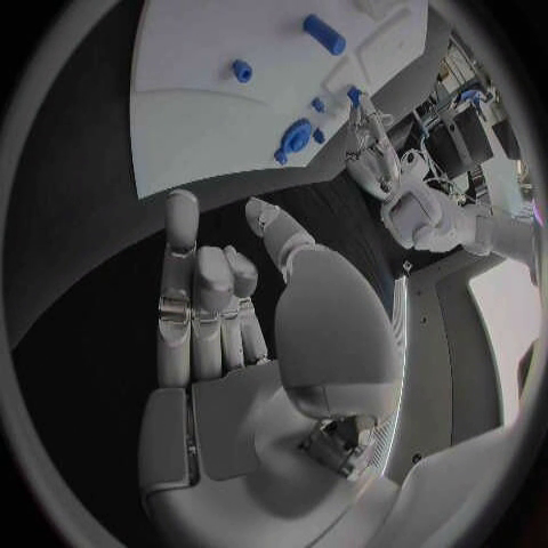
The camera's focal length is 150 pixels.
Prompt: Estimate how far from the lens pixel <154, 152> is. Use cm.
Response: 10.8

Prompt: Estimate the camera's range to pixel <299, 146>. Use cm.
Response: 23.0

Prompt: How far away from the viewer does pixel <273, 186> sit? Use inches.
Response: 15.7

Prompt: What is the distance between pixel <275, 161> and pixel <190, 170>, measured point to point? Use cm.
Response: 17.4

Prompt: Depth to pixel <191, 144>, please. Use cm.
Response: 13.2

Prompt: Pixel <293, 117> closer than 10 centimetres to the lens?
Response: Nope.

